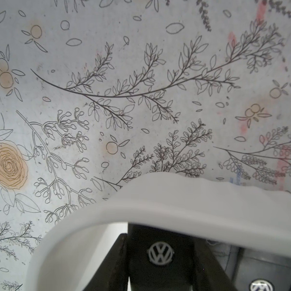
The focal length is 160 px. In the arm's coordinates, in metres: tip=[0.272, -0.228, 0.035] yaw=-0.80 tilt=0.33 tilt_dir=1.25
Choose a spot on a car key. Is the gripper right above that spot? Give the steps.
Car key: pixel (160, 269)
Spot straight below the gripper: (157, 239)
Gap right in the image ≈ 0.006 m
Gap up in the image ≈ 0.001 m
Image right, in the arm's axes = (cos(yaw), sin(yaw)) = (cos(-0.80), sin(-0.80)) = (0.697, -0.717)
Image up, in the arm's axes = (-sin(yaw), cos(yaw)) = (0.717, 0.697)
Move = gap right · image right + gap up · image up = 0.006 · (0.697, -0.717) + 0.001 · (0.717, 0.697) = (0.005, -0.004) m
Goal = tip + move = (0.272, -0.228) + (0.005, -0.004) = (0.277, -0.232) m
Distance to move = √(0.005² + (-0.004)²) = 0.006 m
Lined up (within 0.02 m)? 0.006 < 0.02, so yes
